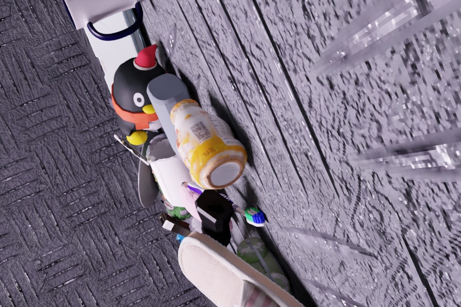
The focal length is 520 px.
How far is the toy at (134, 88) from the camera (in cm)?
73.4
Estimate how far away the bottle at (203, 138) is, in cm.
55.5
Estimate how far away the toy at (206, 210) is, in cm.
78.6
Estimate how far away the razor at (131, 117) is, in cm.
90.5
